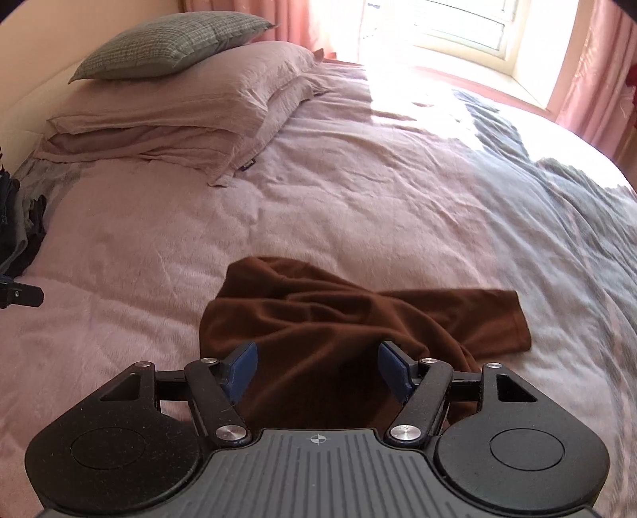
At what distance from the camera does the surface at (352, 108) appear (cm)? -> 63.9 cm
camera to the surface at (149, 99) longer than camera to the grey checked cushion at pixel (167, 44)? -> yes
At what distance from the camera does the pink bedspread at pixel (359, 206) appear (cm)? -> 41.7 cm
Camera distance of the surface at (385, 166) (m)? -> 0.489 m
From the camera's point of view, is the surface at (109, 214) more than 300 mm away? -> yes
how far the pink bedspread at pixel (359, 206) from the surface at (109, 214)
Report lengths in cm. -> 41.7 cm
